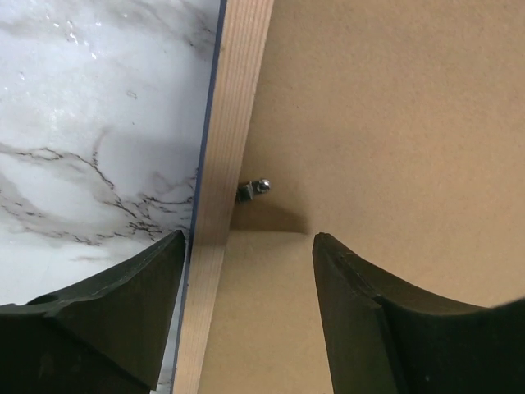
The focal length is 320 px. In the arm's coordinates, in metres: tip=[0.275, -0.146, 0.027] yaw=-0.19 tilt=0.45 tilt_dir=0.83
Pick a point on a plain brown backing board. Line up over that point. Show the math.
Plain brown backing board: at (387, 135)
Going straight down, the gripper lands at: (247, 232)
Offset right in the picture ≈ 0.064 m
Offset up in the picture ≈ 0.045 m
Picture right, in the arm's axes = (cos(yaw), sin(yaw)) = (cos(-0.19), sin(-0.19)) = (0.982, -0.189)
Picture up, in the arm's axes = (-sin(yaw), cos(yaw)) = (0.189, 0.982)
Move = offset right × picture right + offset up × picture up = 0.064 × (0.982, -0.189) + 0.045 × (0.189, 0.982) = (0.071, 0.032) m
Goal = tip + move = (0.275, -0.146) + (0.071, 0.032) = (0.346, -0.114) m
Distance to move = √(0.071² + 0.032²) = 0.078 m
Lined up to begin with (within 0.02 m)? 0.078 ≥ 0.02, so no
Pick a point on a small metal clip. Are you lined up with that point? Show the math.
Small metal clip: at (250, 189)
Going straight down, the gripper lands at: (247, 232)
Offset right in the picture ≈ 0.002 m
Offset up in the picture ≈ 0.024 m
Picture right, in the arm's axes = (cos(yaw), sin(yaw)) = (cos(-0.19), sin(-0.19)) = (0.982, -0.189)
Picture up, in the arm's axes = (-sin(yaw), cos(yaw)) = (0.189, 0.982)
Move = offset right × picture right + offset up × picture up = 0.002 × (0.982, -0.189) + 0.024 × (0.189, 0.982) = (0.007, 0.023) m
Goal = tip + move = (0.275, -0.146) + (0.007, 0.023) = (0.282, -0.123) m
Distance to move = √(0.007² + 0.023²) = 0.024 m
Lined up (within 0.02 m)? 0.024 ≥ 0.02, so no
